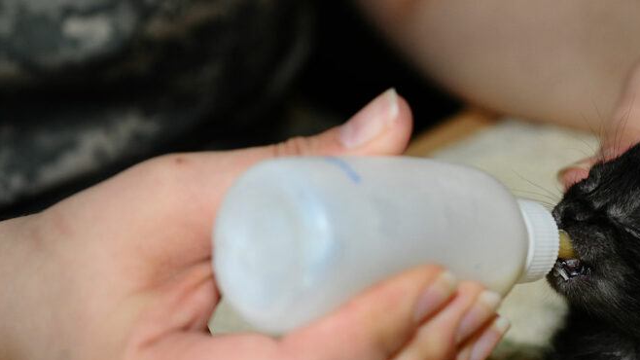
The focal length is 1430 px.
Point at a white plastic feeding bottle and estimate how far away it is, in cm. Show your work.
Pixel: (368, 232)
Edges: (215, 246), (552, 219)
Span in pixels = √((552 - 215)² + (246 - 219)²) = 338 px
Actual span ≈ 8.1 cm
Distance = focal length × actual span / span in pixels = 1430 × 8.1 / 338 = 34.3 cm
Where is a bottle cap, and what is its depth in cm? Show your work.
Pixel: (539, 240)
Edges: (537, 201), (540, 278)
Span in pixels = √((540 - 537)² + (278 - 201)²) = 77 px
Actual span ≈ 2.1 cm
Distance = focal length × actual span / span in pixels = 1430 × 2.1 / 77 = 39.0 cm
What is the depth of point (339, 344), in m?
0.34
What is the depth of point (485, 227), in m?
0.37
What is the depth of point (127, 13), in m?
0.53
